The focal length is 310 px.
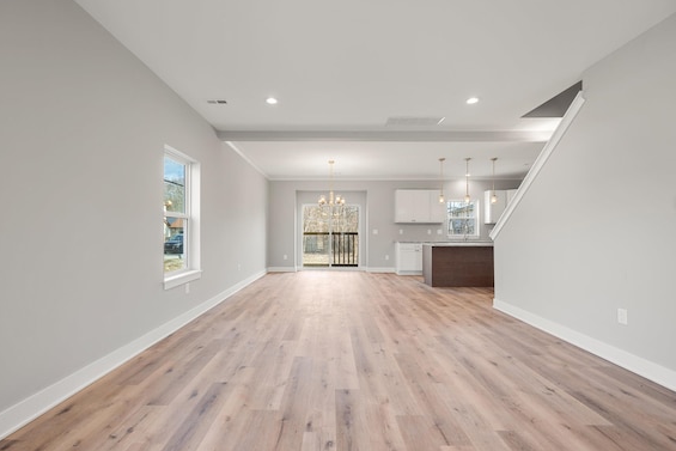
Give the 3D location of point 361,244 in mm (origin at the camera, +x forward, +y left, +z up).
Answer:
(8933, -649, -552)

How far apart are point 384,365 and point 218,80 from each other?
10.1 feet

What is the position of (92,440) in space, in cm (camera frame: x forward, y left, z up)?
(151, 125, -109)

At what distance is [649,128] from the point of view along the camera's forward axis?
8.13ft

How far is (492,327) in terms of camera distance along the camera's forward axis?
3.65m

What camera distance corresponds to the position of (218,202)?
465cm

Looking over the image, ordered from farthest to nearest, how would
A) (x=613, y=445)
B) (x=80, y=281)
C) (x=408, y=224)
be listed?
1. (x=408, y=224)
2. (x=80, y=281)
3. (x=613, y=445)

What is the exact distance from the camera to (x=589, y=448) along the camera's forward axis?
5.28ft

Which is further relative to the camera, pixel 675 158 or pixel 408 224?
pixel 408 224

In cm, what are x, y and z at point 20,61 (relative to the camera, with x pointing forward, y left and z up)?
(161, 171, 88)

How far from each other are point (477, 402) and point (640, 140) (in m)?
2.33

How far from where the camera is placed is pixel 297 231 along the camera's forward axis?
874 cm

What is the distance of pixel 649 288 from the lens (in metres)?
2.45

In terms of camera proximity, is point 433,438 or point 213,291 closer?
point 433,438

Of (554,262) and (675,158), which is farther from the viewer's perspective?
(554,262)

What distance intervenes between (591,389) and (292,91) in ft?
11.7

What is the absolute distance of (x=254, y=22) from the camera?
7.40ft

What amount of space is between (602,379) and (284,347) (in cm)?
247

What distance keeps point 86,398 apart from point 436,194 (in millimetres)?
8122

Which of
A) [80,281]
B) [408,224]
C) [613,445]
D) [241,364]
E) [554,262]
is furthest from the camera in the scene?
[408,224]

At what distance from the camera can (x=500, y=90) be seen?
137 inches

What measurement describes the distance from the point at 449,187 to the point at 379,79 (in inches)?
241

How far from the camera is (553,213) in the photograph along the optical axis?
3.44 meters
